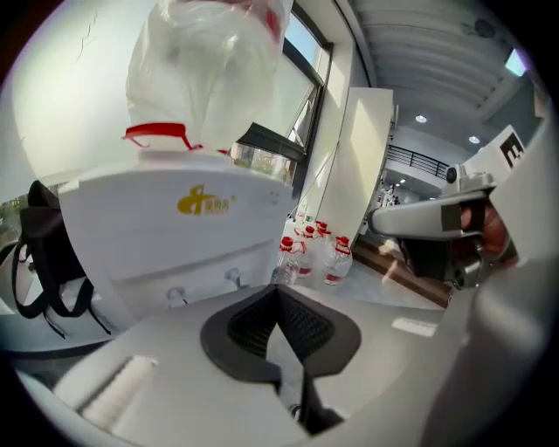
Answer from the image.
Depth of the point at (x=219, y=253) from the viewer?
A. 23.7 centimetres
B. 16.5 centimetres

B

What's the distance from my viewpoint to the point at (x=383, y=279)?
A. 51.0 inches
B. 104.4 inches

A

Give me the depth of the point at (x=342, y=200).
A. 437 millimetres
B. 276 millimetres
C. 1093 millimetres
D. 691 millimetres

C

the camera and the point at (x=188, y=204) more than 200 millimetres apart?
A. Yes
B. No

B

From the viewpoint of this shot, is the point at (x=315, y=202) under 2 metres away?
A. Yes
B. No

A

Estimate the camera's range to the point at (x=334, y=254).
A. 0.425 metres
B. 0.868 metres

B

